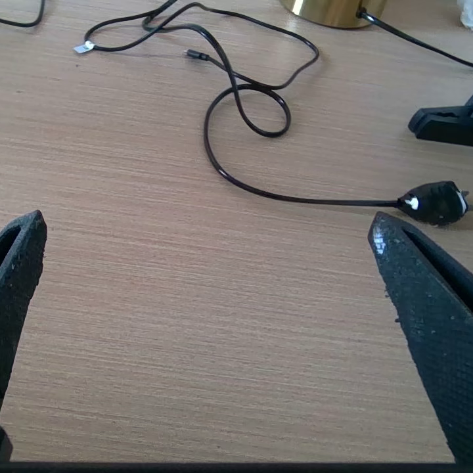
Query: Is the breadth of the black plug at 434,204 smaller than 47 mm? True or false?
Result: True.
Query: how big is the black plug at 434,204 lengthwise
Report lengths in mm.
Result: About 45 mm.
